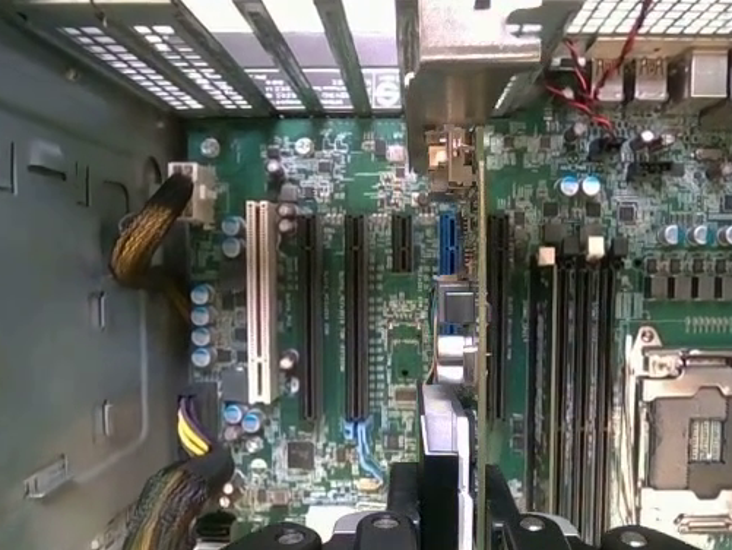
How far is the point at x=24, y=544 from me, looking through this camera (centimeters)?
16.4 cm
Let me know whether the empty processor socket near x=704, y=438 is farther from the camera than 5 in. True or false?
true
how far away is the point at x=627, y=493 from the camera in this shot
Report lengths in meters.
0.245 m
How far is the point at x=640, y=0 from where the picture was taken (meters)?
0.180 m
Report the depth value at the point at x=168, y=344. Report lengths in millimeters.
252 mm
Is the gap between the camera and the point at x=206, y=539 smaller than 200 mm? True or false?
false
